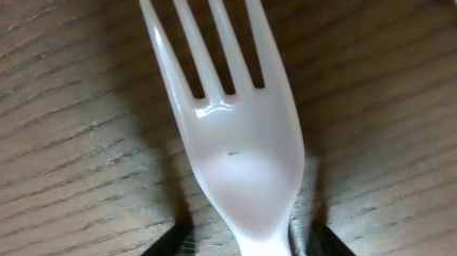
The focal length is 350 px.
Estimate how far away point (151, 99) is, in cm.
7.5
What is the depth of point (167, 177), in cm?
8.5
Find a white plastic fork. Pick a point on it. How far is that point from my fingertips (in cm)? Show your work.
Where the fingertips would meet: at (248, 251), depth ≈ 9.5 cm
White plastic fork: at (241, 132), depth ≈ 7.4 cm
Ahead = object depth − fingertip depth = 7.4 − 9.5 = -2.1 cm
Right of the fingertips ≈ -0.1 cm
Down from the fingertips ≈ -3.3 cm
Total distance = √(ahead² + right² + down²) = √((-2.1)² + (-0.1)² + (-3.3)²) = 3.9 cm
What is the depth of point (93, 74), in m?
0.072
